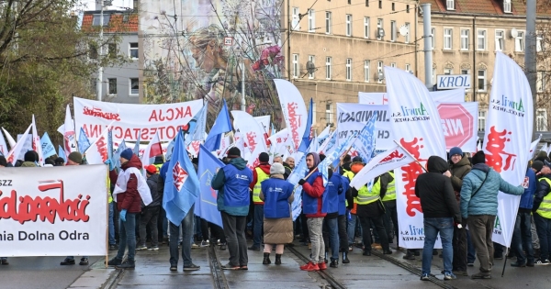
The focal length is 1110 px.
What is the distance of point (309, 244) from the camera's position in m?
21.7

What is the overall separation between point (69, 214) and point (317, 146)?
22.0 feet

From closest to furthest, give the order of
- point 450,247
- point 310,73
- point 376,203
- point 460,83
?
point 450,247 → point 376,203 → point 460,83 → point 310,73

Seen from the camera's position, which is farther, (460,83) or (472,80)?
(472,80)

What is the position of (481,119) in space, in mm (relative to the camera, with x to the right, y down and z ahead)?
(14383, -1730, 77250)

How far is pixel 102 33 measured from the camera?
39.6m

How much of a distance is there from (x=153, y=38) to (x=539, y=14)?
26.7 meters

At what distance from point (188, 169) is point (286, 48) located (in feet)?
174

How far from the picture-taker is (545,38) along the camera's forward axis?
36438 mm

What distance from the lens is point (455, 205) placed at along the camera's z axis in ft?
49.9

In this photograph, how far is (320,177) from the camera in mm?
16828

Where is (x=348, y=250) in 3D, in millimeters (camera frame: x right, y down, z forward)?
(1253, 1812, 19000)

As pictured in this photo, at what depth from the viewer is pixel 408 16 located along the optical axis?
76312 millimetres

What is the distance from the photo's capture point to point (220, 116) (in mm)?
20047

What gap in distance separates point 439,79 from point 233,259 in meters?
11.7

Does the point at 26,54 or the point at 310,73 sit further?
the point at 310,73

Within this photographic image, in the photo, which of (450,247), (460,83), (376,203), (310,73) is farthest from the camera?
(310,73)

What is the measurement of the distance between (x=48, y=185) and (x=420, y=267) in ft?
19.4

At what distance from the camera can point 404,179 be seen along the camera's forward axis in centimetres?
1711

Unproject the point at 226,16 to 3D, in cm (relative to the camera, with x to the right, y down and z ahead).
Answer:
(-315, -824, 7094)

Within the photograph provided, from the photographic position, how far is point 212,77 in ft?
232

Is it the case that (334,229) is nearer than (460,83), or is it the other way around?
(334,229)

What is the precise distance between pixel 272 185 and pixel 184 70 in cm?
5433
